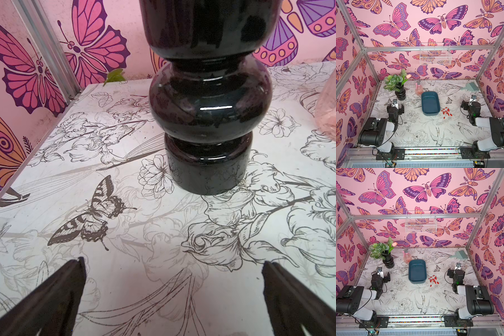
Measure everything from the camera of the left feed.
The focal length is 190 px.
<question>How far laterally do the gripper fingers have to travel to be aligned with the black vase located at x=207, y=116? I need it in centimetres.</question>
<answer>From here, 2.5 centimetres to the right.</answer>
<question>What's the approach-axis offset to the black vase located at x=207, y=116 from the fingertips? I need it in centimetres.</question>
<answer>7.5 centimetres from the fingertips.</answer>
